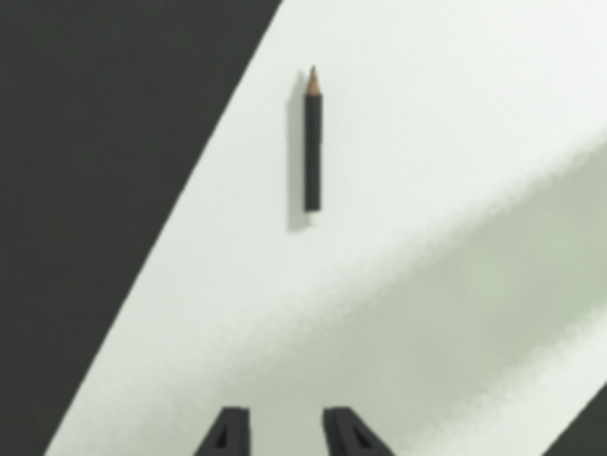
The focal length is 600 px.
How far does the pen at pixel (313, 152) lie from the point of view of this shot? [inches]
13.0
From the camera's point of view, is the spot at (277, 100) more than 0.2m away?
Yes
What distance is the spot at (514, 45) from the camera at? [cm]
33.7
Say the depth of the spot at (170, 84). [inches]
12.8
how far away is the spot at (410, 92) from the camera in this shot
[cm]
33.8
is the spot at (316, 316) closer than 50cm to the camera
Yes
